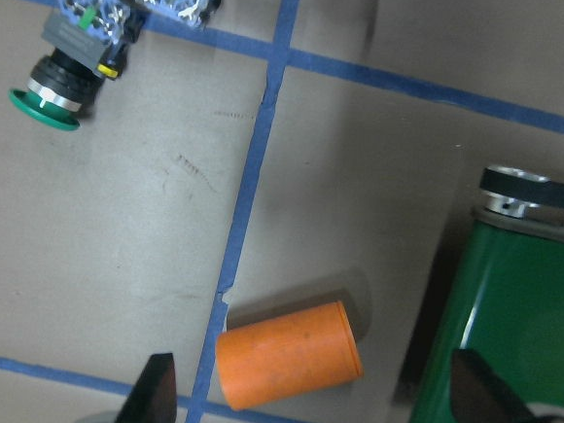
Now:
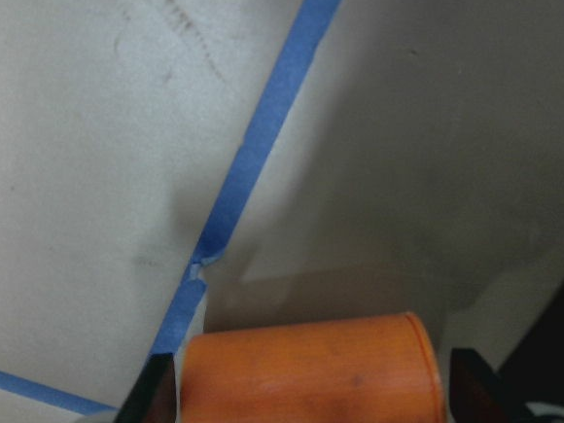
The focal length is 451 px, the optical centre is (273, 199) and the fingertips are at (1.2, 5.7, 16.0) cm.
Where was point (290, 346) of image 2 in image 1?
[271, 325]
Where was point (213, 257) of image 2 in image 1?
[228, 287]
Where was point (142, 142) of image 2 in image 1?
[182, 231]
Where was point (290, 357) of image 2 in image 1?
[271, 330]
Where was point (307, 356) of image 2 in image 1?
[280, 328]
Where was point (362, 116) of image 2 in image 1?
[289, 197]
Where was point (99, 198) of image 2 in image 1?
[163, 264]
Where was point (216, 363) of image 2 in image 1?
[232, 342]
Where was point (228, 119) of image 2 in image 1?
[223, 211]
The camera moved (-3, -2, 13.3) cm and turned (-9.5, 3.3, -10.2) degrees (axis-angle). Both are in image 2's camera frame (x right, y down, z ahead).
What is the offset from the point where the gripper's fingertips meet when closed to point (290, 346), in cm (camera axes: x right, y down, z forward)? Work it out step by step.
In image 1: (271, 325)
Lens distortion: small
With the camera's turn undone = (271, 325) rotated by (9.5, -3.3, 10.2) degrees = (230, 243)
Parallax in y = 243 − 346 = -103 px
Pixels from centre = 243 − 199 = 44 px
Depth = (focal length × move down − pixels from centre × move ahead) ÷ parallax = (451 × (-2) − 44 × 13.3) ÷ (-103) = (-902 − 585.2) ÷ (-103) = -1487.2 ÷ (-103) = 14.4 cm
Right of the camera = (x − centre x) × depth ÷ focal length = (290 − 273) × 14.4 ÷ 451 = 0.5 cm
Down from the camera = (y − centre y) × depth ÷ focal length = (346 − 199) × 14.4 ÷ 451 = 4.7 cm
Offset = (right, down, depth) − fingertips = (0.5, 4.7, 14.4) − (1.2, 5.7, 16.0) = (-0.7, -1.0, -1.6) cm
Between the fingers? maybe
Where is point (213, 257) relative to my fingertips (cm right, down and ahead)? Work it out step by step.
In image 1: (228, 287)
Lens distortion: small
With the camera's turn undone = (228, 287) rotated by (9.5, -3.3, 10.2) degrees = (194, 200)
Parallax in y = 200 − 257 = -57 px
Pixels from centre = 200 − 199 = 1 px
Depth = (focal length × move down − pixels from centre × move ahead) ÷ parallax = (451 × (-2) − 1 × 13.3) ÷ (-57) = (-902 − 13.3) ÷ (-57) = -915.3 ÷ (-57) = 16.1 cm
Right of the camera = (x − centre x) × depth ÷ focal length = (213 − 273) × 16.1 ÷ 451 = -2.1 cm
Down from the camera = (y − centre y) × depth ÷ focal length = (257 − 199) × 16.1 ÷ 451 = 2.1 cm
Offset = (right, down, depth) − fingertips = (-2.1, 2.1, 16.1) − (1.2, 5.7, 16.0) = (-3.3, -3.6, 0.1) cm
Between the fingers? no
